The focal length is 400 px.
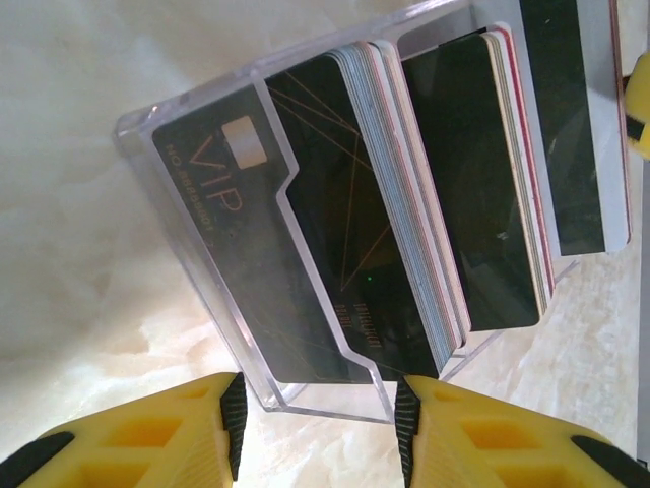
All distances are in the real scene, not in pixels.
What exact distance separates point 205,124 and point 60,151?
0.038 m

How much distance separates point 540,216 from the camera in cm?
11.5

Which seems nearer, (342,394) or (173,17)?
(173,17)

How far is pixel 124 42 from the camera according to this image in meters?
0.105

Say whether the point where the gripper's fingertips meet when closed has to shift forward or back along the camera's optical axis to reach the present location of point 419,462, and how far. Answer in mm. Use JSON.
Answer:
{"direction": "back", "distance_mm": 18}

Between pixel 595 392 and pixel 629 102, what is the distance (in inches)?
14.77

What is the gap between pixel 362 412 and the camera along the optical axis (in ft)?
0.562

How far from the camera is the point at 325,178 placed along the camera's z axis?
8.8cm

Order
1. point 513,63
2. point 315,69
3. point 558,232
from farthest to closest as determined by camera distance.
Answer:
1. point 558,232
2. point 513,63
3. point 315,69

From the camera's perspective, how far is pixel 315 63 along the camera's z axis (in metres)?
0.078

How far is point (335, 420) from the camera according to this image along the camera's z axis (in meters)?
0.162

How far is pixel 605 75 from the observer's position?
0.389 feet

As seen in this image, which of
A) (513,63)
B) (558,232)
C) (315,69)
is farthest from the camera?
(558,232)

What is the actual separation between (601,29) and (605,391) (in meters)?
0.406

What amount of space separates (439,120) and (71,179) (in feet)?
0.313

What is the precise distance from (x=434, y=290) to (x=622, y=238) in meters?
0.090

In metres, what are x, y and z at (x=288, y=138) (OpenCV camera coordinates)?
(-0.006, -0.024, 0.087)

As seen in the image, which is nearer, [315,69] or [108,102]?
[315,69]

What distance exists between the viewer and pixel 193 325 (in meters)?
0.122

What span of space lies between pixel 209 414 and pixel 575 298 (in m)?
0.344

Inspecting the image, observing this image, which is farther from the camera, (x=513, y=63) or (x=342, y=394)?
(x=342, y=394)

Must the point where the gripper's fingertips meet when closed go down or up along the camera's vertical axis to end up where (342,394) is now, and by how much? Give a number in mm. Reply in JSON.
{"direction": "down", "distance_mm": 26}

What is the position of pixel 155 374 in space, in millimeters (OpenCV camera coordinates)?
(-47, 37, 115)

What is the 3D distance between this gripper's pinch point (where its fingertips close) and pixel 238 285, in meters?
0.041

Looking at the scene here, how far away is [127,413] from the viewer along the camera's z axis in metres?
0.070

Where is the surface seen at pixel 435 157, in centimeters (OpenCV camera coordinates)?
(3.2, -2.5, 11.1)

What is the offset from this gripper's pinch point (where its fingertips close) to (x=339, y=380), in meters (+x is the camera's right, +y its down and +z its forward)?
(0.006, 0.005, 0.024)
